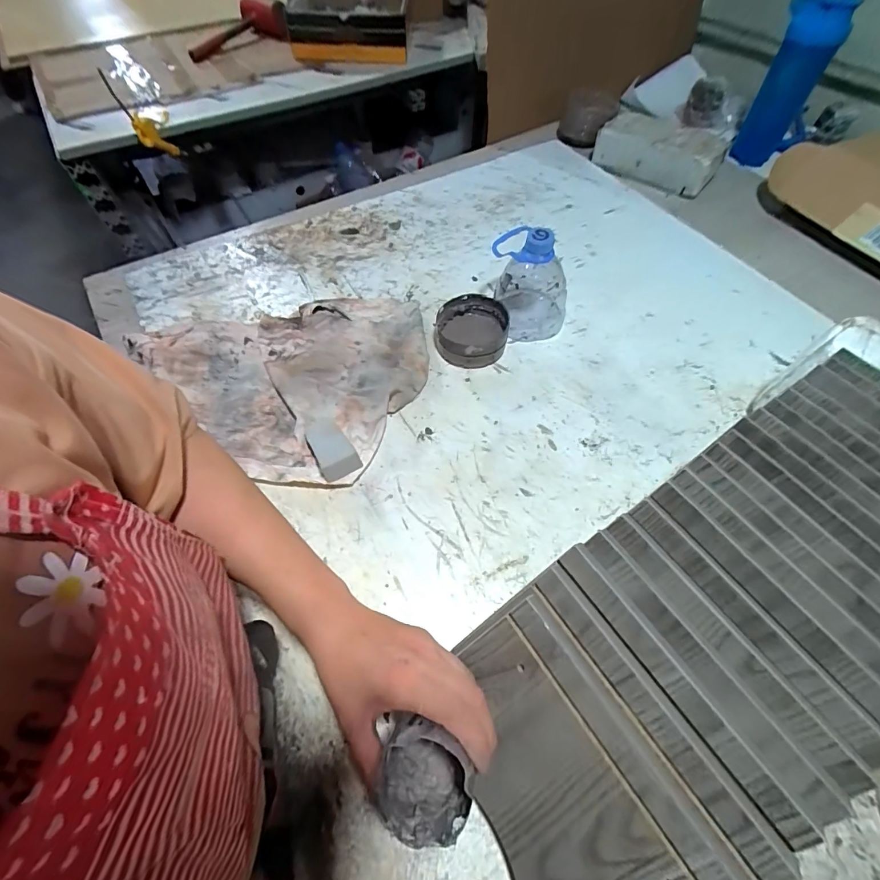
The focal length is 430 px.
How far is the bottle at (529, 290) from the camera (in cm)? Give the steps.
Edge pixels: (524, 225), (529, 342)
Physical span: about 14.7 cm
Span in pixels = sqrt((529 - 524)^2 + (342 - 225)^2) = 117 px
Depth = focal length * physical span / span in pixels = 430 * 14.7 / 117 = 54.0 cm
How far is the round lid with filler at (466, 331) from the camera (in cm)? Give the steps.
Edge pixels: (433, 331), (508, 331)
Physical span: about 9.6 cm
Span in pixels = 508 - 433 = 75 px
Depth = focal length * physical span / span in pixels = 430 * 9.6 / 75 = 55.0 cm
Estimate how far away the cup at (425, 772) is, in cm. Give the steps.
Edge pixels: (417, 714), (417, 849)
Physical span: about 8.4 cm
Span in pixels = 849 - 714 = 135 px
Depth = focal length * physical span / span in pixels = 430 * 8.4 / 135 = 26.8 cm
